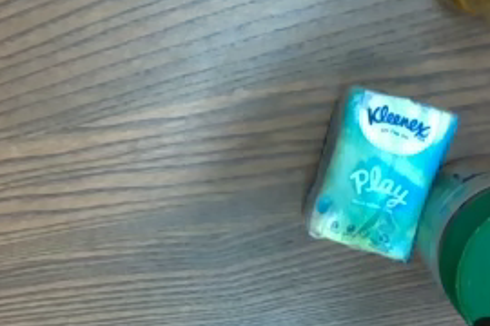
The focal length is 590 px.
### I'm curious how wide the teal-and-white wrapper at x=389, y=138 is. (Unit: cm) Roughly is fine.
About 5 cm

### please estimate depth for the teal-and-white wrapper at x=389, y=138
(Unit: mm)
About 266 mm

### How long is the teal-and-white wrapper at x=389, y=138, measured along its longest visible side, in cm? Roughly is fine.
About 7 cm

